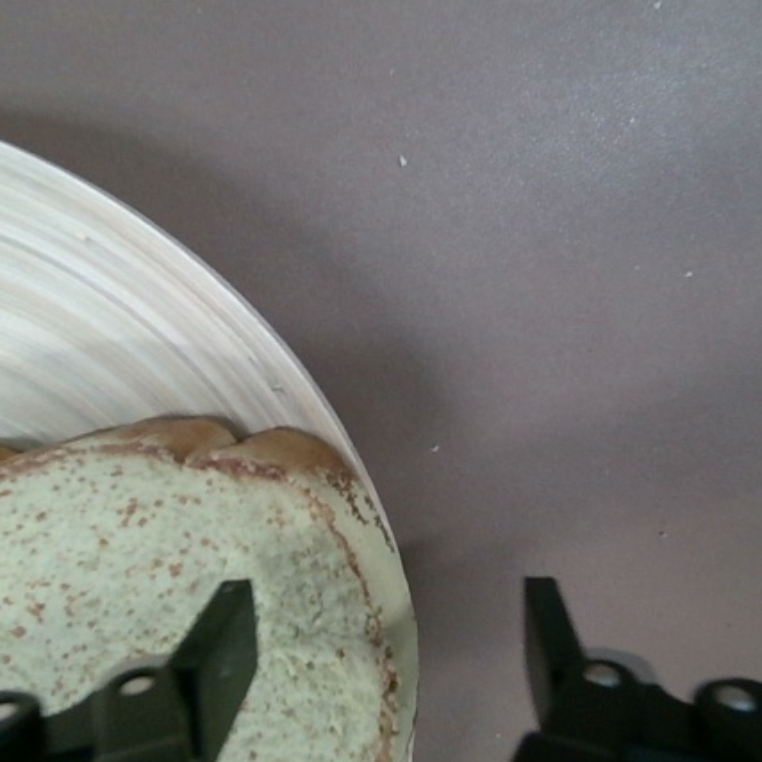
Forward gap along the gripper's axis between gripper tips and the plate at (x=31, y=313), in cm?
Approximately 2.4 centimeters.

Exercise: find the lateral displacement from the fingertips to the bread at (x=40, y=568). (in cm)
9.0 centimeters to the left.

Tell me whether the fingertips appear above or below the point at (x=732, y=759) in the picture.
Above.

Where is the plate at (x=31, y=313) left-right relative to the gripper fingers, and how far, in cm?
9.4 centimeters to the left.

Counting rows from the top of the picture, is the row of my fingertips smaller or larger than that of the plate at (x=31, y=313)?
Larger.

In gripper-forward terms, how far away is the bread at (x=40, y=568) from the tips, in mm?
Approximately 13 millimeters.

